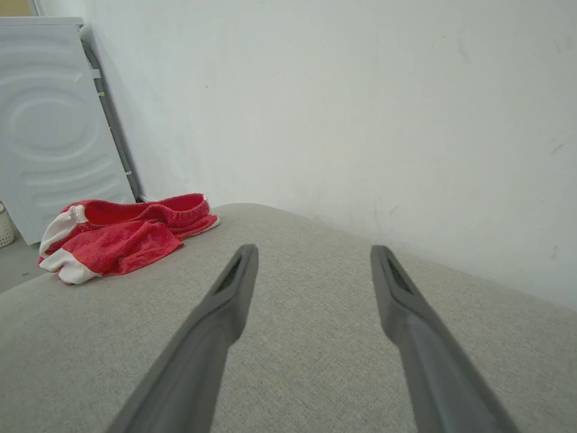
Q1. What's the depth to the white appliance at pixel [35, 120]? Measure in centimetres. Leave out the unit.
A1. 133

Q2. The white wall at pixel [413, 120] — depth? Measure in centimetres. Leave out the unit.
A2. 43

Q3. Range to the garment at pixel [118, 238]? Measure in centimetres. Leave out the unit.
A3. 39

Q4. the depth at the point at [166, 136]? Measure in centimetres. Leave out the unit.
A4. 117

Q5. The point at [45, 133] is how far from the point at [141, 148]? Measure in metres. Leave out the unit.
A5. 0.38

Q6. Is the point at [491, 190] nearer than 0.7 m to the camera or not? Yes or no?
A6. Yes

